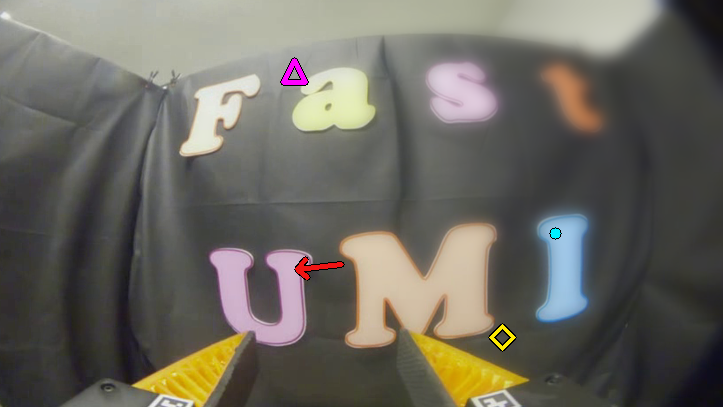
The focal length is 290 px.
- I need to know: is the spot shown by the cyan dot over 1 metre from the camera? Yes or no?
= No
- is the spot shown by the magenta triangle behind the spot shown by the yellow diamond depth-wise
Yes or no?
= Yes
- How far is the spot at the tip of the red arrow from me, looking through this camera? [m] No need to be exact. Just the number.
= 0.67
